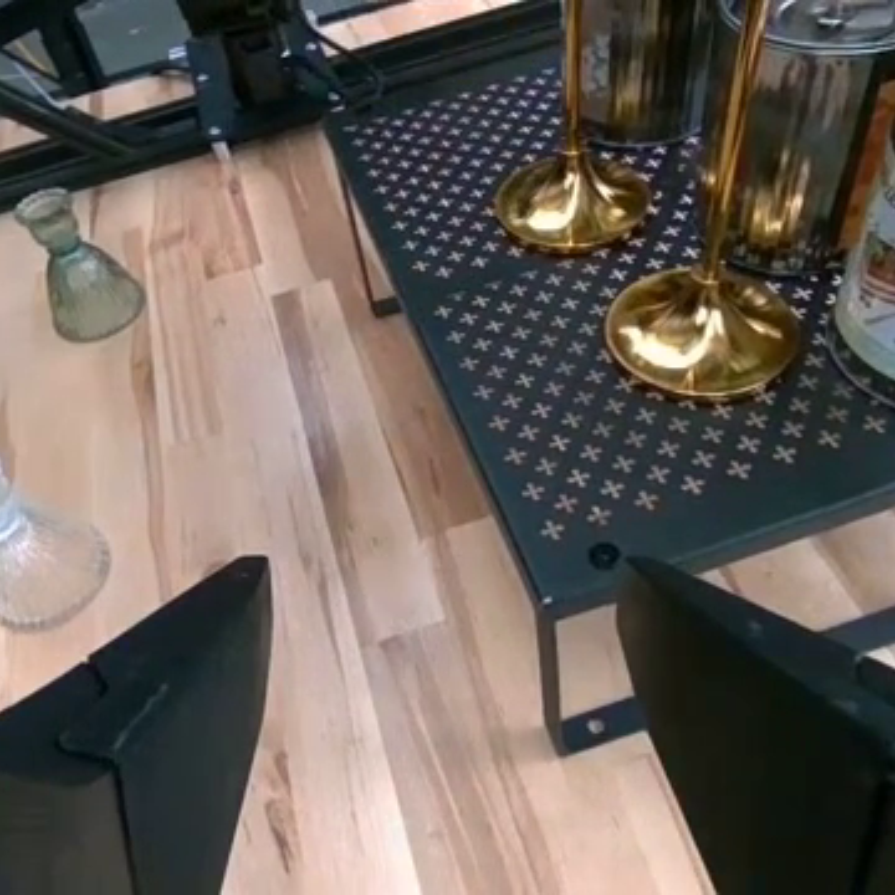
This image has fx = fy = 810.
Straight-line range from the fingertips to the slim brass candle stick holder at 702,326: 8.2 inches.
